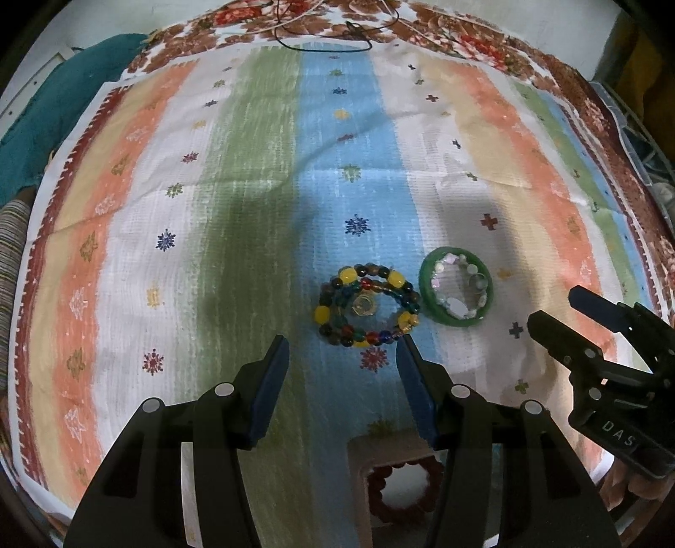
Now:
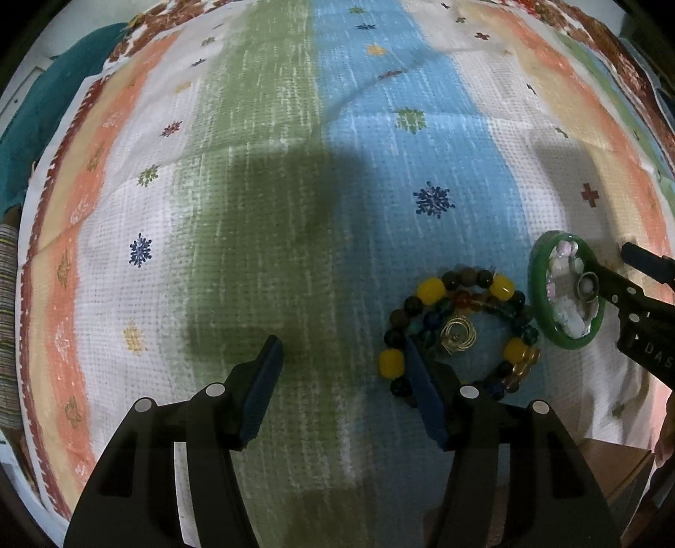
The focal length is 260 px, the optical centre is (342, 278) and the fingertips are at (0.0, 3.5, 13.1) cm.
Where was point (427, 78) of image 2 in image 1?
[370, 141]
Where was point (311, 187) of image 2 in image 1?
[283, 213]
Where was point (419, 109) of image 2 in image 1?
[358, 166]
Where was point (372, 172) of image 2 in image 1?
[321, 207]
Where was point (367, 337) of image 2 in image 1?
[308, 299]
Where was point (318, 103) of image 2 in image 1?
[294, 157]
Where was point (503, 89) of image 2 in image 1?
[429, 147]
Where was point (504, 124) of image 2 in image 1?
[421, 174]
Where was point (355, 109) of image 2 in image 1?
[315, 164]
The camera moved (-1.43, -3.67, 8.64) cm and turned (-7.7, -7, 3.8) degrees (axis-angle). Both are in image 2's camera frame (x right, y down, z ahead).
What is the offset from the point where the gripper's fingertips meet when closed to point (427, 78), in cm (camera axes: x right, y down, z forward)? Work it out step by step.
Same point in image 1: (370, 141)
Lens distortion: too large to triangulate
Depth by eye ≈ 14.9 cm
Right of the camera ≈ 6.6 cm
Down from the camera ≈ -15.5 cm
From the fingertips = (right, down, depth) − fingertips = (6.6, -15.5, 14.9) − (0.0, 3.5, 13.1) = (6.6, -19.0, 1.8) cm
Between the fingers? no
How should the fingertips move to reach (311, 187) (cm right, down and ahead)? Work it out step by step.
Same point in image 1: (283, 213)
Lens distortion: small
Without the rotation = (283, 213) rotated by (7.7, 7, -3.8) degrees = (308, 179)
Shift in y = 179 − 187 = -8 px, too small to triangulate
Depth by eye ≈ 13.7 cm
Right of the camera ≈ -1.7 cm
Down from the camera ≈ -5.0 cm
From the fingertips = (right, down, depth) − fingertips = (-1.7, -5.0, 13.7) − (0.0, 3.5, 13.1) = (-1.7, -8.5, 0.6) cm
Between the fingers? no
